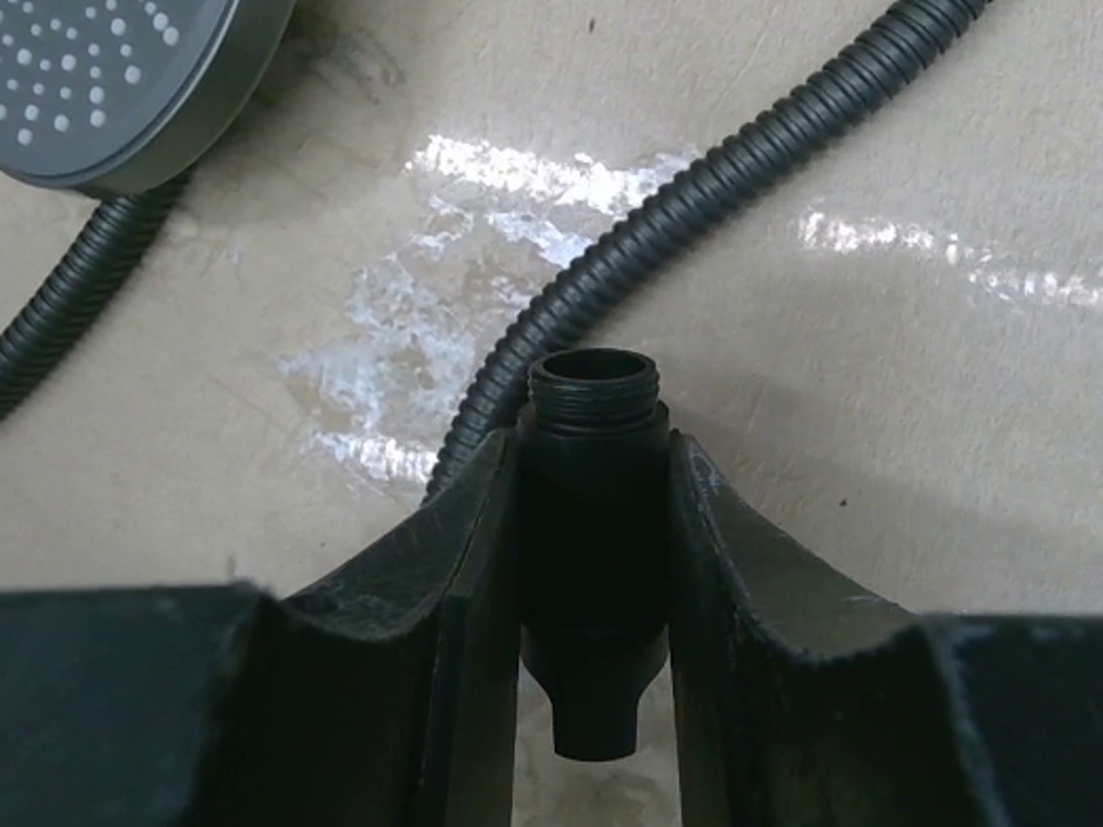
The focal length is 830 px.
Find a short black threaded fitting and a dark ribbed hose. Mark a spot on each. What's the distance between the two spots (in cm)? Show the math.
Short black threaded fitting: pixel (593, 469), depth ≈ 12.2 cm
Dark ribbed hose: pixel (800, 110), depth ≈ 16.3 cm
Offset in the image plane ≈ 7.6 cm
Depth offset = 16.3 − 12.2 = 4.1 cm
Distance = √(offset in the image plane² + depth offset²) = √(7.6² + 4.1²) = 8.6 cm
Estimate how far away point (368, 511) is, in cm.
20.4
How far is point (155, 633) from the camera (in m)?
0.03
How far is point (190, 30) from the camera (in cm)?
15.9
